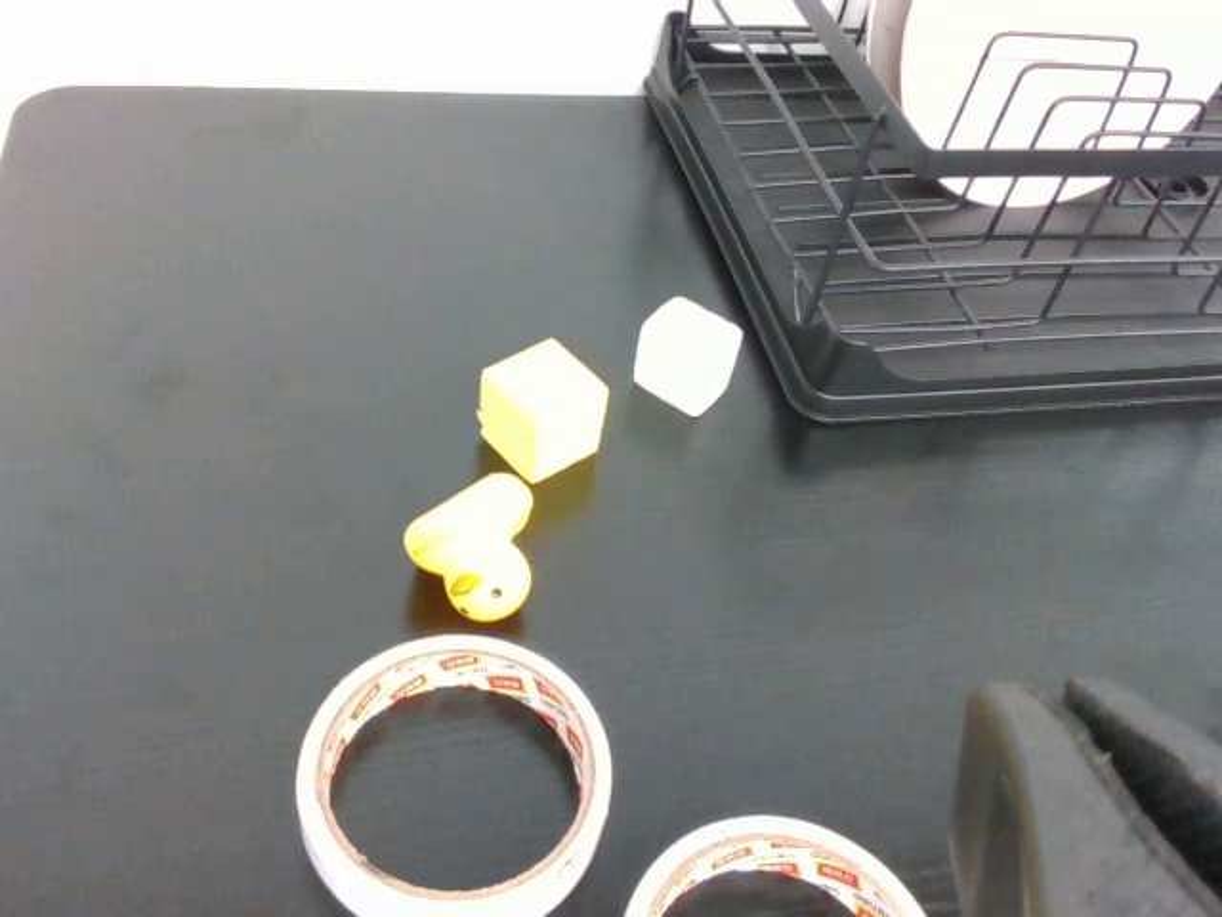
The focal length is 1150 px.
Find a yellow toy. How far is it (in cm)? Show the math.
Location: (461, 539)
Edge pixels: (454, 497), (520, 607)
Size in the image = √((520 − 454)² + (607 − 497)²) = 128 px
True size ≈ 4.5 cm
Distance = focal length × true size ÷ size in the image = 1150 × 4.5 ÷ 128 = 40.4 cm
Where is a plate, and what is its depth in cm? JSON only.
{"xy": [1003, 104], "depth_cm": 61.0}
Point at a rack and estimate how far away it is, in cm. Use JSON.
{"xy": [902, 297], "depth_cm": 56.7}
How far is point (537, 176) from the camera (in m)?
0.628
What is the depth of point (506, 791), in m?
0.365
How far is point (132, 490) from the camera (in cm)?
43.3
